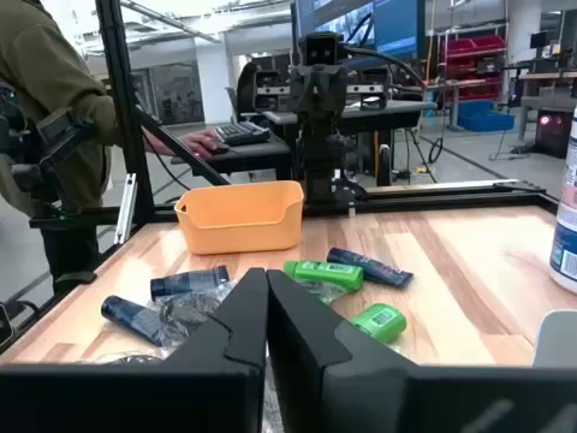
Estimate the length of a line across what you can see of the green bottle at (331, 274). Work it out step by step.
True size ≈ 9.8 cm
Endpoints: (285, 265), (362, 281)
Size in the image = √((362 - 285)² + (281 - 265)²) = 79 px
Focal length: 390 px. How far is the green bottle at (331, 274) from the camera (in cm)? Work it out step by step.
Depth = focal length · true size / size in the image = 390 · 9.8 / 79 = 48.4 cm
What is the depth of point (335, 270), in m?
0.483
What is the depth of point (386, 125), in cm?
117.0
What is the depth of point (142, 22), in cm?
432.3
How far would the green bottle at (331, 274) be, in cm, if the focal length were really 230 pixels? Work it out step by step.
Depth = focal length · true size / size in the image = 230 · 9.8 / 79 = 28.5 cm
